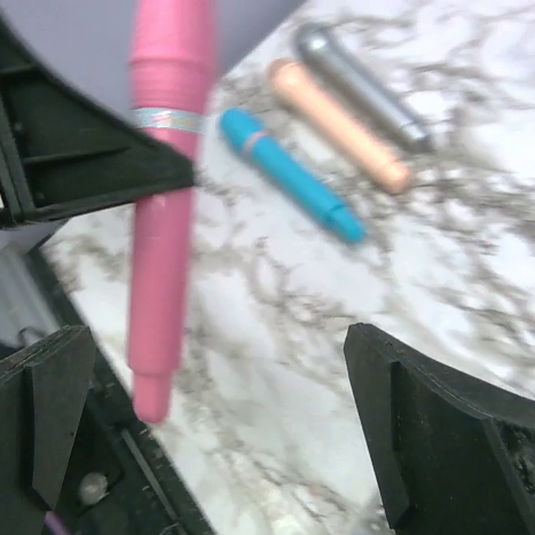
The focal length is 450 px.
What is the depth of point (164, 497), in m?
0.425
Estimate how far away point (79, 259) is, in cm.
59.3
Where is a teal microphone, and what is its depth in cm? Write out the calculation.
Pixel: (248, 136)
Edge pixels: (281, 187), (301, 166)
Size in pixels = √((301 - 281)² + (187 - 166)²) = 29 px
True size ≈ 3.1 cm
Depth = focal length · true size / size in pixels = 450 · 3.1 / 29 = 48.1 cm
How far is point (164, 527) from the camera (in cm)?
41.2
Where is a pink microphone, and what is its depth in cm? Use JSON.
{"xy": [173, 56], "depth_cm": 22.0}
